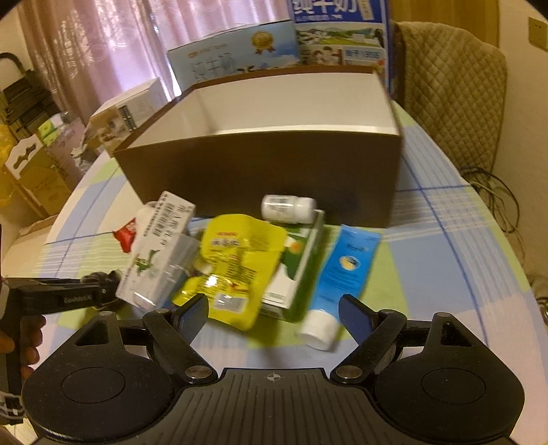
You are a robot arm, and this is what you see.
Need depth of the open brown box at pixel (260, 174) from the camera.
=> Somewhere near 25.1 cm.
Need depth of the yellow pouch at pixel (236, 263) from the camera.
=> Somewhere near 21.8 cm.
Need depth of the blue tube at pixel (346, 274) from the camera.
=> Somewhere near 22.9 cm.
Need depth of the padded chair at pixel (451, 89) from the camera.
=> Somewhere near 48.7 cm.
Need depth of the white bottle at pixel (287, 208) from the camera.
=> Somewhere near 23.7 cm.
